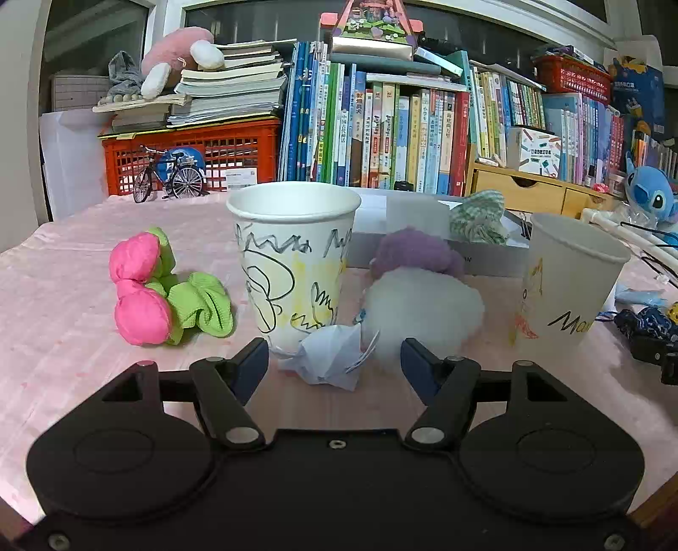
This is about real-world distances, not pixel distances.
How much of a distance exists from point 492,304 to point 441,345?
110 mm

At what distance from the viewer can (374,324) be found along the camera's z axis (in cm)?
16.7

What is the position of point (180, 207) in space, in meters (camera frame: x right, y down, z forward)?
(-0.250, -0.094, 0.457)

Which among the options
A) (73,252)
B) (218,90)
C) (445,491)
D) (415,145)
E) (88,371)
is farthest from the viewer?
(415,145)

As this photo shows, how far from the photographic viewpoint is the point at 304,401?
150 millimetres

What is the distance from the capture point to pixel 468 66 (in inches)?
20.06

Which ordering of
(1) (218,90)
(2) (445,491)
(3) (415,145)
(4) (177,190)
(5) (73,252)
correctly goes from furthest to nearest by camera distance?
1. (3) (415,145)
2. (4) (177,190)
3. (1) (218,90)
4. (5) (73,252)
5. (2) (445,491)

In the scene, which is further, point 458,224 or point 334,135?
point 334,135

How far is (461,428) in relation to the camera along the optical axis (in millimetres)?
61

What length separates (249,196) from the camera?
18.4 cm

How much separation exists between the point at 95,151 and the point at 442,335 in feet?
2.22

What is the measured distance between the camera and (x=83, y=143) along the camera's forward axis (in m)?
0.43

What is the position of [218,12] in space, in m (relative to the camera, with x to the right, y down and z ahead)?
(-0.328, -0.698, 0.613)

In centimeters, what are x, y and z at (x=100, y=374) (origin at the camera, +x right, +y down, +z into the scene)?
(-14.1, 6.4, 14.1)

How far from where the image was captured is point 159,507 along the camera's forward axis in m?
0.03

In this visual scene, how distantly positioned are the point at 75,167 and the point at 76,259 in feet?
0.96

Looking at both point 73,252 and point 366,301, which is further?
point 73,252

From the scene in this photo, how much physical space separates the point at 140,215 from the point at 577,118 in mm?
901

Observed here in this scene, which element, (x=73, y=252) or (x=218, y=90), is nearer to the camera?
(x=73, y=252)

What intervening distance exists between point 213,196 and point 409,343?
1.556ft

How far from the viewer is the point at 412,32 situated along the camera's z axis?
520 mm

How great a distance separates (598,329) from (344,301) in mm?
232

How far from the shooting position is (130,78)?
0.45 meters
